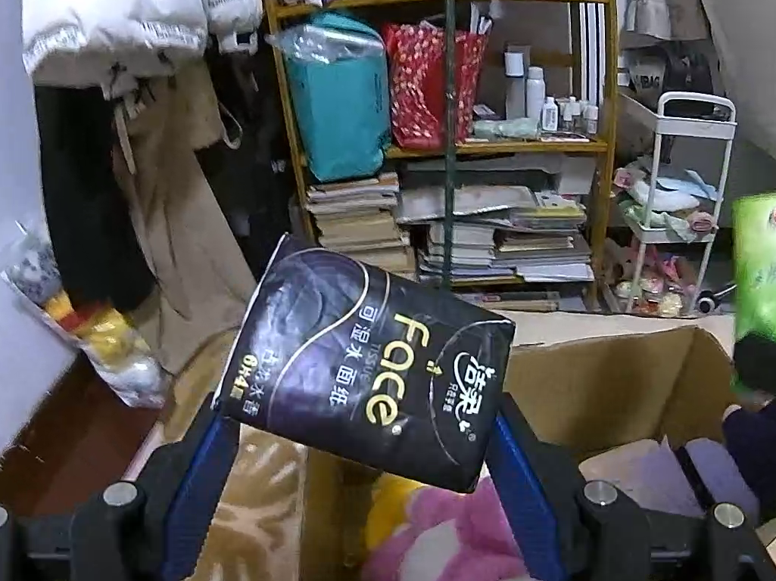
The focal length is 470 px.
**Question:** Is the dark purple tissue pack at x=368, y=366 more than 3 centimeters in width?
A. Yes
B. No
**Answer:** A

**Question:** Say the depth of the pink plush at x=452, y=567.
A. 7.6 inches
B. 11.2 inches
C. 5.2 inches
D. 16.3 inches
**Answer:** C

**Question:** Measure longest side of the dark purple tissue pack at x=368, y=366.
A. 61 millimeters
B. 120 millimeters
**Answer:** A

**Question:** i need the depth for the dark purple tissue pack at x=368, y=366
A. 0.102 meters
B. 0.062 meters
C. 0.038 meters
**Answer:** A

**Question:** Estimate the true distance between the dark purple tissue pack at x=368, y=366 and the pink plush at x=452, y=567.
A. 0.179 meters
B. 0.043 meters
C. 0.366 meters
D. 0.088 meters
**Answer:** D

